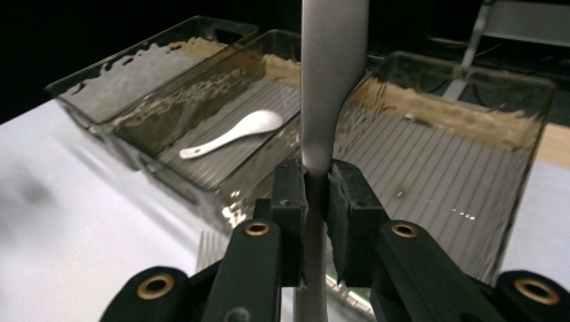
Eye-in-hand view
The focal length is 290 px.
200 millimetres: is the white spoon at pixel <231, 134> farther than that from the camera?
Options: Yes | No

Yes

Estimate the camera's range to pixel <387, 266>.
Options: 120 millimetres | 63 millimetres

63 millimetres

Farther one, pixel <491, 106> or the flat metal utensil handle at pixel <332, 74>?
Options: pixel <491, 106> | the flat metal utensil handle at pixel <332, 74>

pixel <491, 106>

